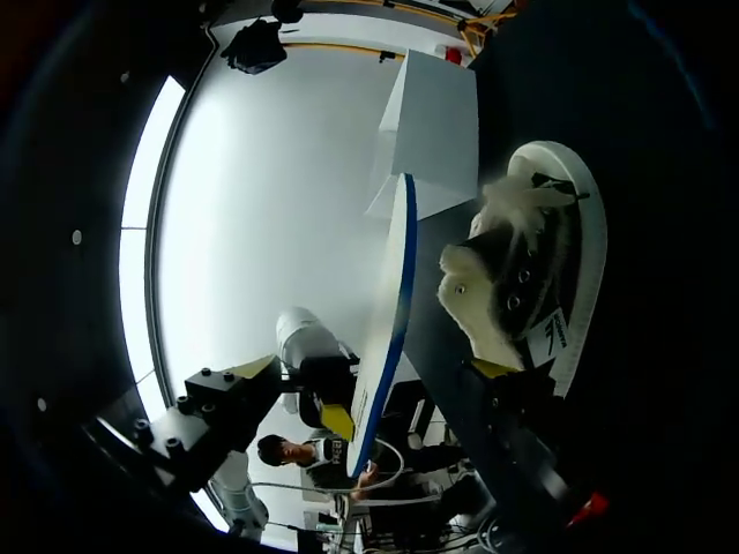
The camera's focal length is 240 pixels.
How far does the camera sit from the spot at pixel x=238, y=112 in feet?
Answer: 4.3 ft
What distance is there between the spot at pixel x=290, y=165 and the spot at pixel x=341, y=222 in feet?
Answer: 1.7 ft
please estimate depth for the spot at pixel x=251, y=164
(Unit: feet)
Answer: 4.5 ft
Need depth of the spot at pixel x=341, y=222 from the camera. (Unit: feet)
Answer: 4.9 ft
In this picture, how far from the camera is the spot at pixel x=290, y=165 in feet?
Answer: 4.6 ft
I'd like the distance from the camera to the spot at pixel x=219, y=346. (Unit: feet)
Answer: 5.1 ft
How far off is the spot at pixel x=208, y=287 from whoever took this picture in feet?
Answer: 4.8 ft
